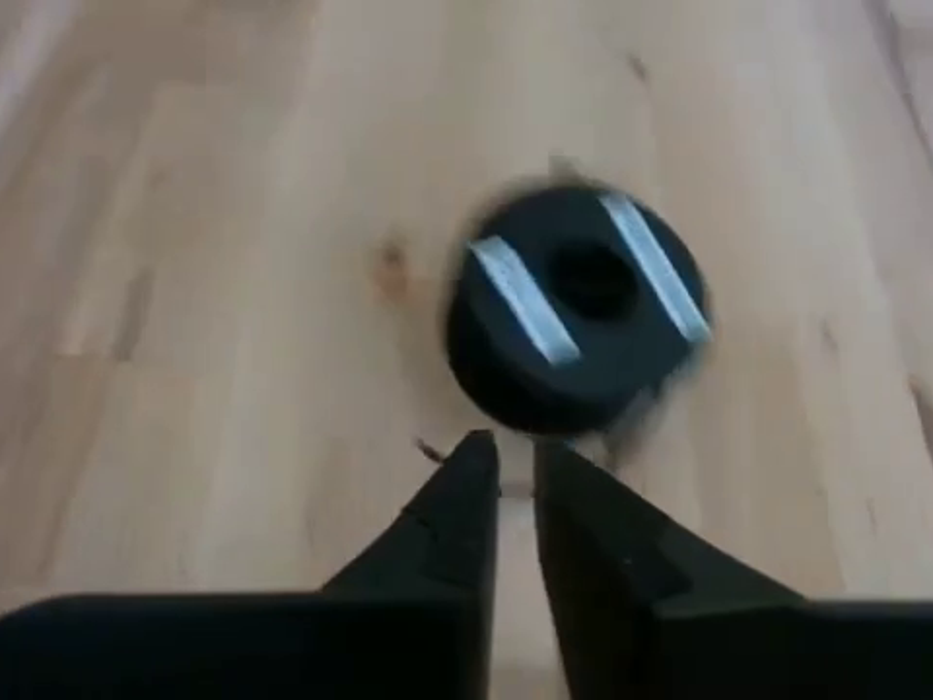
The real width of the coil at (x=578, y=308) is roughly 0.06 m.
